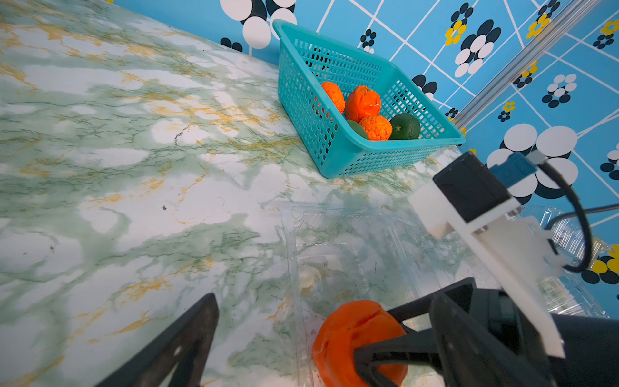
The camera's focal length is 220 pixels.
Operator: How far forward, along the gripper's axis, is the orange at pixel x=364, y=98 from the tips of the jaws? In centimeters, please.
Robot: 39.9
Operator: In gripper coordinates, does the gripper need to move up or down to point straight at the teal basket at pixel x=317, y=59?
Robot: up
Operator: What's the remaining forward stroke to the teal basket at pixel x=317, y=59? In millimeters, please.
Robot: 430
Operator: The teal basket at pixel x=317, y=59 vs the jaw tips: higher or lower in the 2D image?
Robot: higher
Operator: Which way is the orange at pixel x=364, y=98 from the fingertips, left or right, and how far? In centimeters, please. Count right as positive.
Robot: +9.0
